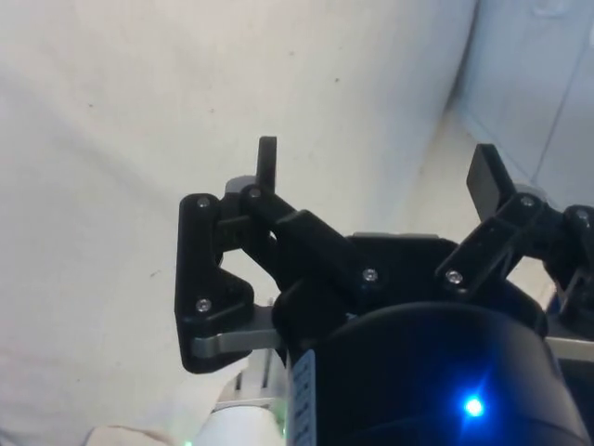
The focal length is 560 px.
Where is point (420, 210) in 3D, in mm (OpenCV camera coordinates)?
(149, -27, 687)

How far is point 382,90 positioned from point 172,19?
0.712 feet

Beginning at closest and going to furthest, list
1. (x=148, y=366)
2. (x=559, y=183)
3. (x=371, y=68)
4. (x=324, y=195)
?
1. (x=559, y=183)
2. (x=371, y=68)
3. (x=324, y=195)
4. (x=148, y=366)

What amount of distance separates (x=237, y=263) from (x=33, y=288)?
0.237 meters

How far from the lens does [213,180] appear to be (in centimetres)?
61.7

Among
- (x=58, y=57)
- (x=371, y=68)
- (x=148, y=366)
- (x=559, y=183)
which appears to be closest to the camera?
(x=559, y=183)

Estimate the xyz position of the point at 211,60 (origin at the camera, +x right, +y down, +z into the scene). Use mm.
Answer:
(-83, -163, 536)

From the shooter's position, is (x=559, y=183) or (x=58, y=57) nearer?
(x=559, y=183)

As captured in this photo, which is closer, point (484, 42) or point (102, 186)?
point (484, 42)

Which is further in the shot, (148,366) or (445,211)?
(148,366)

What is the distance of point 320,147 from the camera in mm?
612

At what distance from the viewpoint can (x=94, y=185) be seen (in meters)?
0.595

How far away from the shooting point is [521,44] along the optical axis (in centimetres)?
47.7

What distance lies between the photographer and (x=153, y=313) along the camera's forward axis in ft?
2.363

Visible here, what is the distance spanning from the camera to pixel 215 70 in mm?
542

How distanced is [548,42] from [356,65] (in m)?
0.183

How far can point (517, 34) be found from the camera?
0.481 m

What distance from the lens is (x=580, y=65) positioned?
0.402 metres

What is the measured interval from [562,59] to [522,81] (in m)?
0.055

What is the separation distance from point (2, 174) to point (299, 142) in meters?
0.302

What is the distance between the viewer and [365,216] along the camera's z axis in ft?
2.230

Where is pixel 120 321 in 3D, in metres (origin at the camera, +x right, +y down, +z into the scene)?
(-0.226, 0.111, 0.718)

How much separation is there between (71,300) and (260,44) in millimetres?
382
